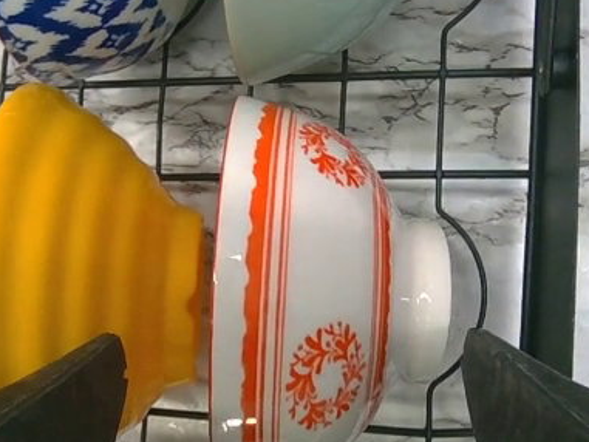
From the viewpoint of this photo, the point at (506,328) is 0.227 metres away.
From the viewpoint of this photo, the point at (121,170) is 0.160 metres away.
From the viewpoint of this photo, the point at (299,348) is 0.136 metres away.
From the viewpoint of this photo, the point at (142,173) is 0.168 metres away.
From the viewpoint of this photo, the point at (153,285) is 0.157 metres away.
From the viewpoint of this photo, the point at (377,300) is 0.148 metres away.
